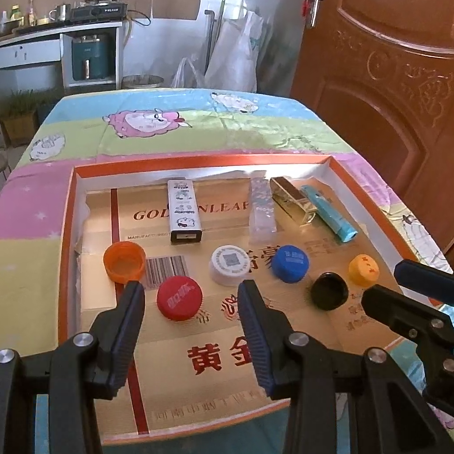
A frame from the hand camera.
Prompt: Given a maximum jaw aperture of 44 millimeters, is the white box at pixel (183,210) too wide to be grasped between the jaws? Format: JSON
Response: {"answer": false}

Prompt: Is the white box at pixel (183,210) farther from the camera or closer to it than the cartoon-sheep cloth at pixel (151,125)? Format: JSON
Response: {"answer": "closer"}

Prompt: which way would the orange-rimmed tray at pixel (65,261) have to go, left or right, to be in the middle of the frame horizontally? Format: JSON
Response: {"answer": "right"}

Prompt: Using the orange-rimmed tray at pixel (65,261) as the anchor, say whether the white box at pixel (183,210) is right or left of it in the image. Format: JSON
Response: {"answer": "right"}

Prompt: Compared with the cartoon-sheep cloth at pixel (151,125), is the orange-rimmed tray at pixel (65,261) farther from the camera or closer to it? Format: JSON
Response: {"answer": "closer"}

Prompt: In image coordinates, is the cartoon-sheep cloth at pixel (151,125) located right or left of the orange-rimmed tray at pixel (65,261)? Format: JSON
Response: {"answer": "right"}

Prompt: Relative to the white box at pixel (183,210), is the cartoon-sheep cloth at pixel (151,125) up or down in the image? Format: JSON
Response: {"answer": "up"}

